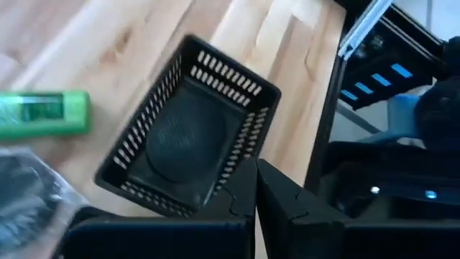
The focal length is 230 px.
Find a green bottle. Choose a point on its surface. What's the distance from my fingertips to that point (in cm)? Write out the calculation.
Where the fingertips would meet: at (253, 172), depth ~ 11.0 cm
Green bottle: at (39, 114), depth ~ 18.6 cm
Forward = object depth - fingertip depth = 18.6 - 11.0 = 7.6 cm
Right of the fingertips ~ -16.5 cm
Down from the fingertips ~ -3.3 cm
Straight-line distance = sqrt(forward**2 + right**2 + down**2) = sqrt(7.6**2 + (-16.5)**2 + (-3.3)**2) = 18.5 cm
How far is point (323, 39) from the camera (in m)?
0.371
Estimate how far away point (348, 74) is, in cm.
51.5
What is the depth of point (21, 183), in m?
0.185
